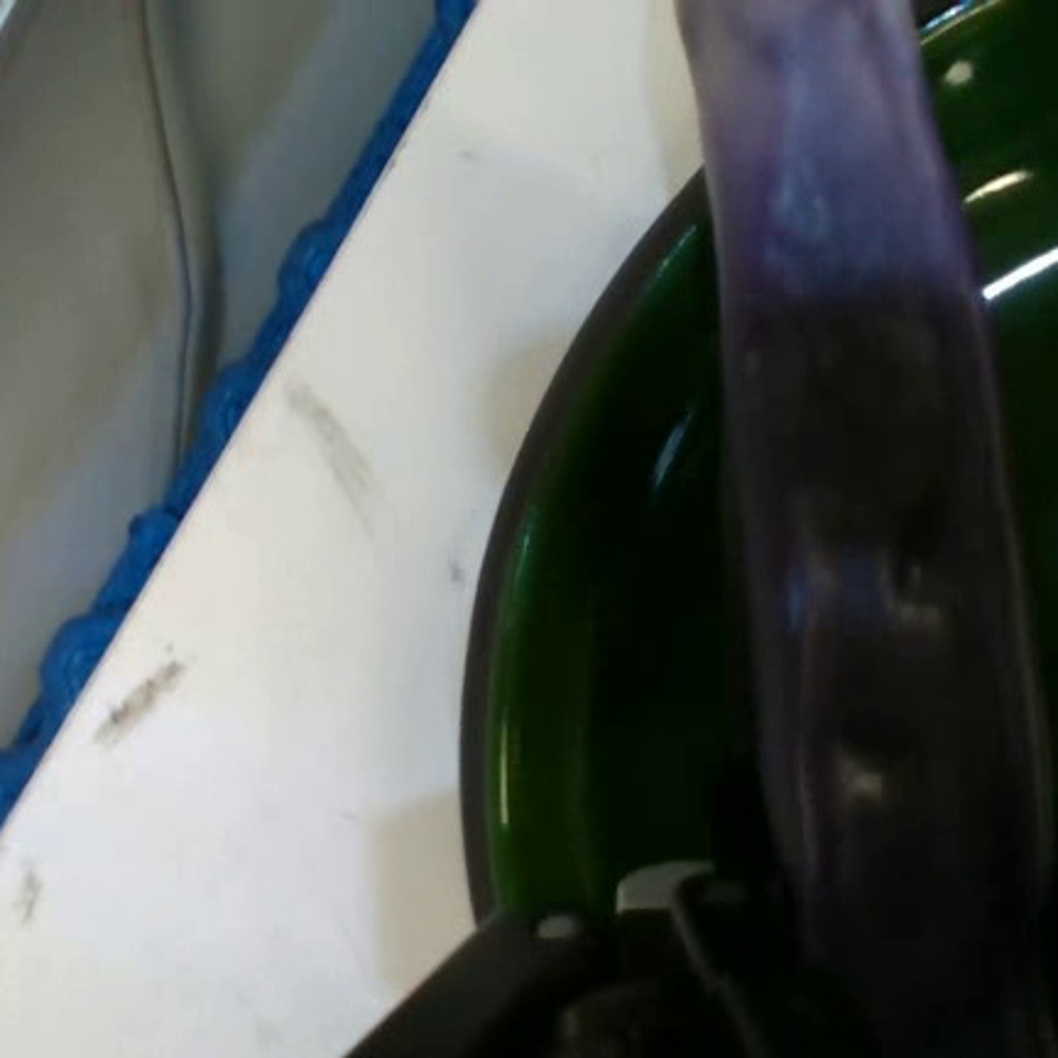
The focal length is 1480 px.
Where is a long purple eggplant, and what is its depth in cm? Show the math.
Pixel: (863, 566)
Endpoints: (741, 549), (1009, 517)
Apparent span = √((1009 - 741)² + (549 - 517)²) = 270 px
Real span ≈ 2.8 cm
Distance = focal length · real span / apparent span = 1480 · 2.8 / 270 = 15.3 cm
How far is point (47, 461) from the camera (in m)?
0.554
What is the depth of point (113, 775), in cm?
25.1
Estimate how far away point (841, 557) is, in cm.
15.5
